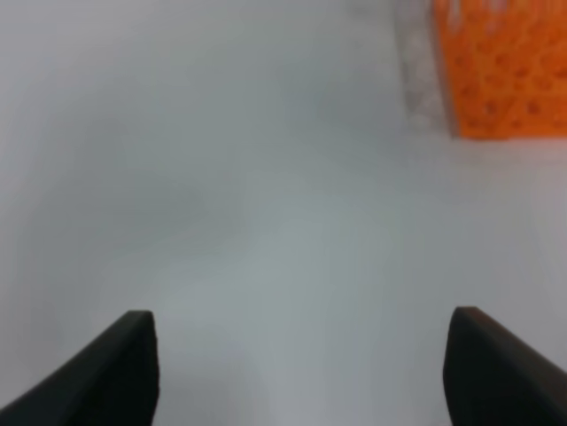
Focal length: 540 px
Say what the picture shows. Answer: A blurry view of a mostly plain, pale surface, with a vivid patterned item at the upper right and two gripper fingers at the bottom.
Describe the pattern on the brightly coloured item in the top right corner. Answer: It has a repeating pattern of small spots that contrast with the rest of it.
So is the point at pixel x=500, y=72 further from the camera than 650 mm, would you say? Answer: No.
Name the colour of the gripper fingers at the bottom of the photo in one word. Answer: Black
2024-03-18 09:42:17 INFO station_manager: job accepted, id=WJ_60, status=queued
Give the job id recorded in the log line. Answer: The job id is WJ_60.
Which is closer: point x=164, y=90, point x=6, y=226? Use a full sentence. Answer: When point x=164, y=90 and point x=6, y=226 are compared by distance to the camera, the closer is point x=6, y=226.
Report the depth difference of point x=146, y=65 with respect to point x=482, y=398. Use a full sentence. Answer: The depth gap between point x=482, y=398 and the farther point x=146, y=65 is 376 mm.
